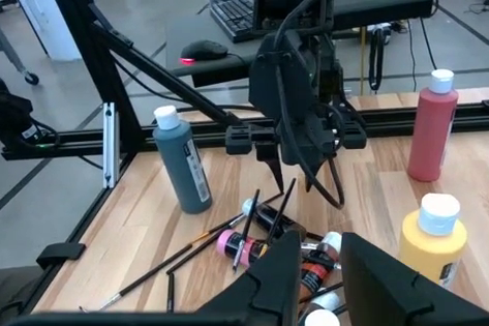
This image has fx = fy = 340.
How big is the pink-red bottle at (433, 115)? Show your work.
True span: about 16.5 cm
Edges: (420, 180), (444, 69)
Span in the image = sqrt((444 - 420)^2 + (180 - 69)^2) = 114 px
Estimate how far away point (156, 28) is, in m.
4.002
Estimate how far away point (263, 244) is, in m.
0.411
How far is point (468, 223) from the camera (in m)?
0.449
